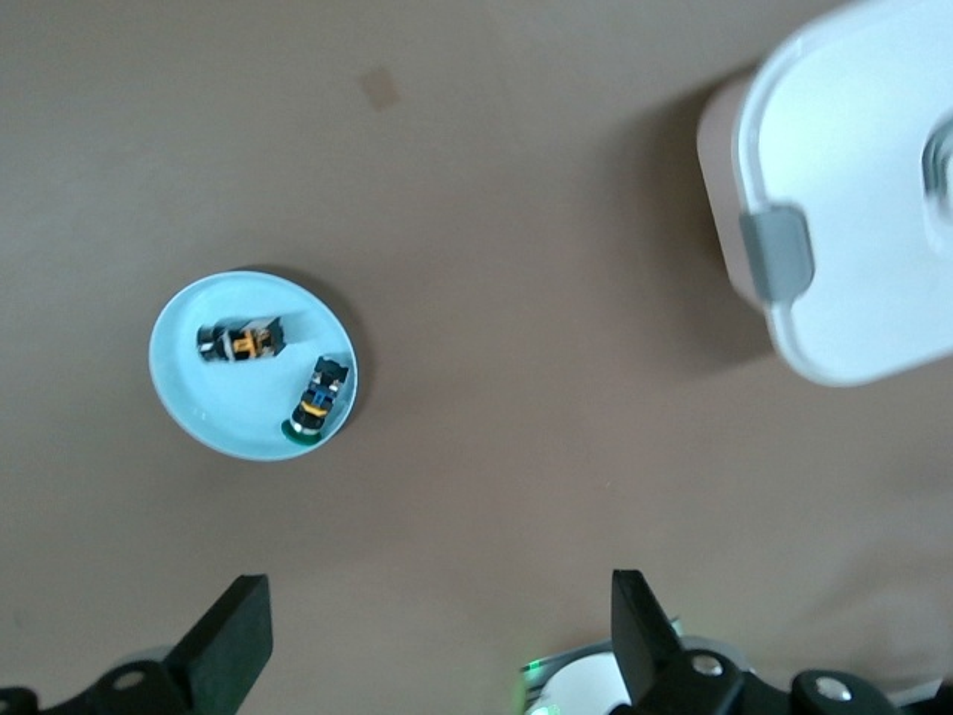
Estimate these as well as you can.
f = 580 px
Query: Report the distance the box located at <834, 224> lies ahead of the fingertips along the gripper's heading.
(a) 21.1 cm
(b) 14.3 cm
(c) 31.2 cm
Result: a
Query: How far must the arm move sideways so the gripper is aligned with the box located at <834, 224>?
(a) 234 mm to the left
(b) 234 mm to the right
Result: b
